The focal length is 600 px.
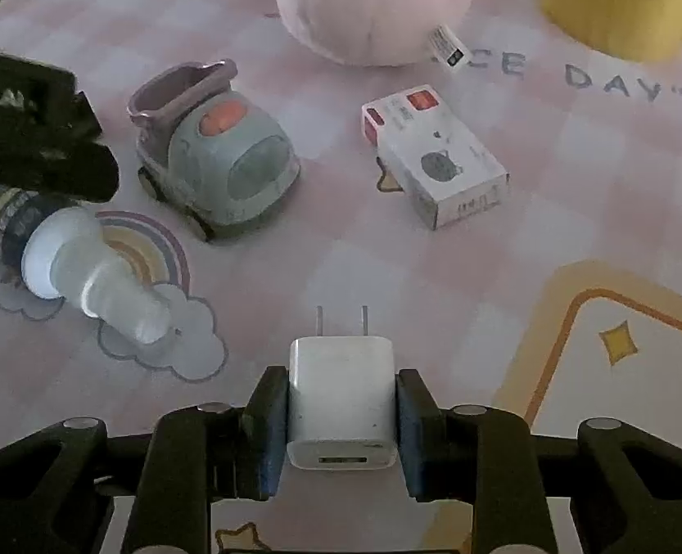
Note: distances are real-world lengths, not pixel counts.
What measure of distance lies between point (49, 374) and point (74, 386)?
0.011 metres

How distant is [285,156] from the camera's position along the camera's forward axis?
19.7cm

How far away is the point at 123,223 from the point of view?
8.44 inches

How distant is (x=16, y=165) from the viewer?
0.133 metres

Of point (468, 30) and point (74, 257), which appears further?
point (468, 30)

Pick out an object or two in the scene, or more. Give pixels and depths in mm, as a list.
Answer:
- tabletop (606, 202): 213 mm
- white charger (340, 403): 132 mm
- toy car (217, 149): 182 mm
- small box (434, 157): 207 mm

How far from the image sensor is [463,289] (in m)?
0.195

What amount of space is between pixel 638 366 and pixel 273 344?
4.54 inches

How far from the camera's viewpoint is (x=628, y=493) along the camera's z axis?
6.8 cm

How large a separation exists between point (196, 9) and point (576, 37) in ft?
0.639

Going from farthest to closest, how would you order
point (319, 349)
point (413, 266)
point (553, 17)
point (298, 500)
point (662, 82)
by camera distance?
point (553, 17)
point (662, 82)
point (413, 266)
point (298, 500)
point (319, 349)

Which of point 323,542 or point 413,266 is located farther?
point 413,266

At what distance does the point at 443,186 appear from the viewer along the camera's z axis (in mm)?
199

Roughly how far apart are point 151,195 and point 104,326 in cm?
5.5

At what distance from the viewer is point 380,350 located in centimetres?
14.0

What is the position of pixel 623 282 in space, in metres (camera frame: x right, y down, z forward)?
(0.097, 0.003, 0.194)

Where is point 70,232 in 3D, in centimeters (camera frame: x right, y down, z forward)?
(-8.4, -1.3, 17.6)

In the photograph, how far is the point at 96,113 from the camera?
249 millimetres
